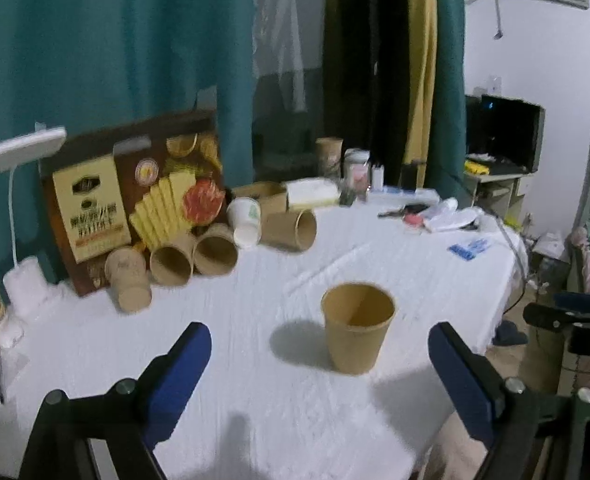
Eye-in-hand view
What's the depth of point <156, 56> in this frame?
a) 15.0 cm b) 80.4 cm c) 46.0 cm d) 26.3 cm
c) 46.0 cm
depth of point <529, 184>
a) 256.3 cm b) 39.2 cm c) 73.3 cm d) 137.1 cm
d) 137.1 cm
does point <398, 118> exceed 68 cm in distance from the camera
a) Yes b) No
a) Yes
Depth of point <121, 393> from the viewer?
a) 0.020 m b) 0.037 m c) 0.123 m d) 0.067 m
d) 0.067 m
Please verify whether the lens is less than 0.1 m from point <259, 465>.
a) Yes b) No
b) No
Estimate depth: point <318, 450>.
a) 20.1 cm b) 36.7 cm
a) 20.1 cm
